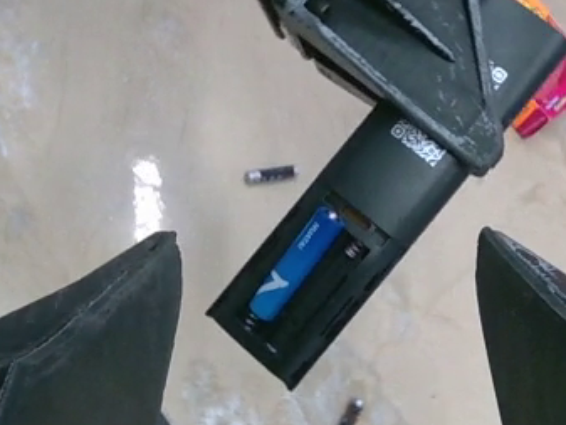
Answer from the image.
**How far off is the spot at pixel (377, 333) from whoever took this picture?**
Around 505 millimetres.

**distance from camera to the spot at pixel (200, 412)?**
Roughly 445 millimetres.

**Which is closer to where the photo was taken from, the spot at pixel (74, 125) or the spot at pixel (548, 126)?**
The spot at pixel (74, 125).

**Less than 400 millimetres from the camera: is that where the spot at pixel (163, 41) is? Yes or no?**
No.

**When you look at this photo, can you tell me which of the two, the spot at pixel (425, 242) or the spot at pixel (37, 370), is positioned farther away from the camera that took it?**
The spot at pixel (425, 242) sits farther back.

